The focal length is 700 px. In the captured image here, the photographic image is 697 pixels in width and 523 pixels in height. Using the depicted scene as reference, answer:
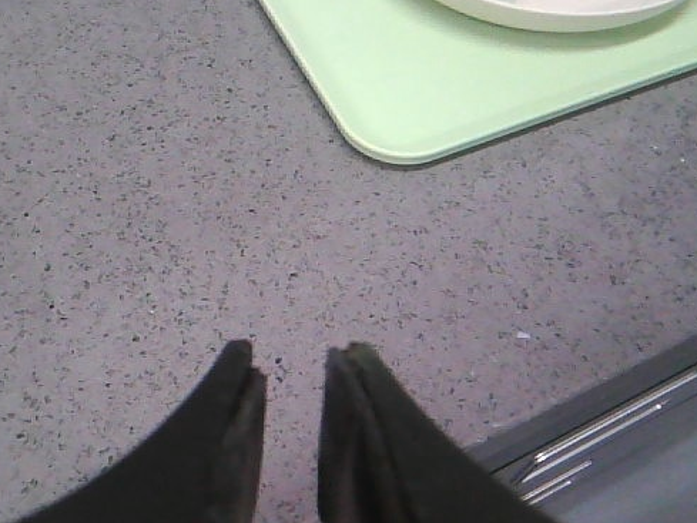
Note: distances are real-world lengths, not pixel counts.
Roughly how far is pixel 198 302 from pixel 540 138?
0.193m

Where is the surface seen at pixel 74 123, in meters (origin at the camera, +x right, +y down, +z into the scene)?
(-0.141, -0.071, 0.350)

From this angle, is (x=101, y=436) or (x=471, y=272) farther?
(x=471, y=272)

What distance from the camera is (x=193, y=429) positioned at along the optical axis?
87 mm

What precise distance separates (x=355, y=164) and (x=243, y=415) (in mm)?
261

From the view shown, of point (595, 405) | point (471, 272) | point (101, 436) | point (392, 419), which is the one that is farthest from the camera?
point (471, 272)

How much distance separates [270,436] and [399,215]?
12.1 centimetres

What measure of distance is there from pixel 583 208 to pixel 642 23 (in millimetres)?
146

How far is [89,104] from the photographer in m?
0.357

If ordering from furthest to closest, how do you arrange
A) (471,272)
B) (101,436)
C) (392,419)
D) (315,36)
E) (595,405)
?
(315,36)
(471,272)
(595,405)
(101,436)
(392,419)

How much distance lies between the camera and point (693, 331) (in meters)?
0.312

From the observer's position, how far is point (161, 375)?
0.282 metres

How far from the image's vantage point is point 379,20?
40.3 centimetres

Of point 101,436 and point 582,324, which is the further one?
point 582,324

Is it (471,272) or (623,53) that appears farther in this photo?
(623,53)

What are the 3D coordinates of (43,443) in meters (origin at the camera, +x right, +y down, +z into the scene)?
(-0.116, 0.069, 0.264)

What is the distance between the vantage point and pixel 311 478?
10.47 inches

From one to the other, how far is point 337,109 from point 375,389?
0.272m

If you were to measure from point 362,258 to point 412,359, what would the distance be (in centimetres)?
5.3

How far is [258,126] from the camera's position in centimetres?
35.7

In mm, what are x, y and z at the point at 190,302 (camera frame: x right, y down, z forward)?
(-69, 18, 301)

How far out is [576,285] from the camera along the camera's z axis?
0.319 m

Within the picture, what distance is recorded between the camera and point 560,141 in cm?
36.4
